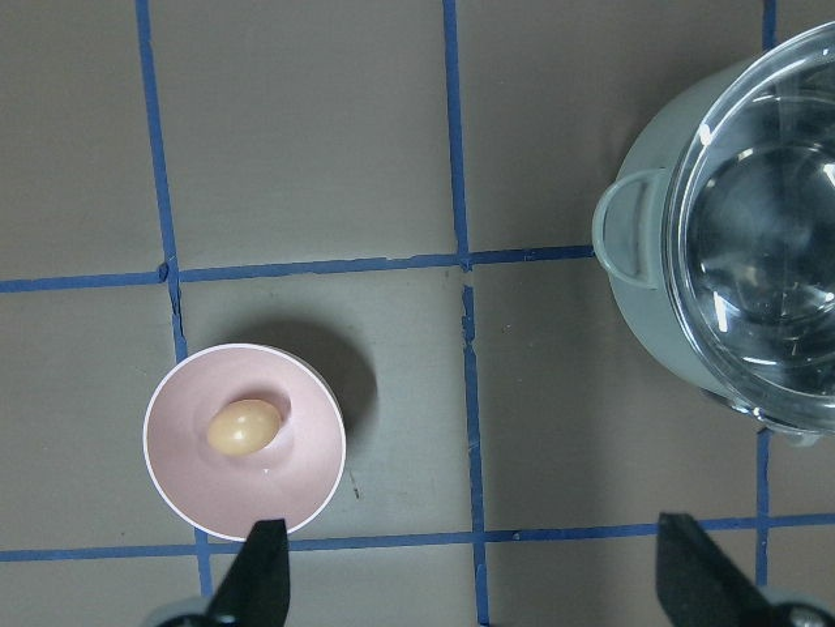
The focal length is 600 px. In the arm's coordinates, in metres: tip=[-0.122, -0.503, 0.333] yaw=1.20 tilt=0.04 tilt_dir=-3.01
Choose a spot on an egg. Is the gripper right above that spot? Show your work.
Egg: pixel (244, 426)
Going straight down, the gripper lands at: (447, 352)
Gap right in the image ≈ -0.159 m
Gap up in the image ≈ -0.049 m
Image right, in the arm's axes = (cos(yaw), sin(yaw)) = (cos(1.20), sin(1.20)) = (0.362, 0.932)
Image up, in the arm's axes = (-sin(yaw), cos(yaw)) = (-0.932, 0.362)
Move = gap right × image right + gap up × image up = -0.159 × (0.362, 0.932) + (-0.049) × (-0.932, 0.362) = (-0.012, -0.166) m
New position = tip + move = (-0.122, -0.503) + (-0.012, -0.166) = (-0.134, -0.669) m
Distance to move = √((-0.012)² + (-0.166)²) = 0.166 m
Lined up (within 0.02 m)? 0.166 ≥ 0.02, so no
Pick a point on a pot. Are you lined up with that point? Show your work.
Pot: pixel (645, 299)
Going straight down, the gripper lands at: (447, 352)
Gap right in the image ≈ 0.129 m
Gap up in the image ≈ 0.046 m
Image right, in the arm's axes = (cos(yaw), sin(yaw)) = (cos(1.20), sin(1.20)) = (0.362, 0.932)
Image up, in the arm's axes = (-sin(yaw), cos(yaw)) = (-0.932, 0.362)
Move = gap right × image right + gap up × image up = 0.129 × (0.362, 0.932) + 0.046 × (-0.932, 0.362) = (0.004, 0.137) m
New position = tip + move = (-0.122, -0.503) + (0.004, 0.137) = (-0.118, -0.366) m
Distance to move = √(0.004² + 0.137²) = 0.137 m
Lined up (within 0.02 m)? 0.137 ≥ 0.02, so no
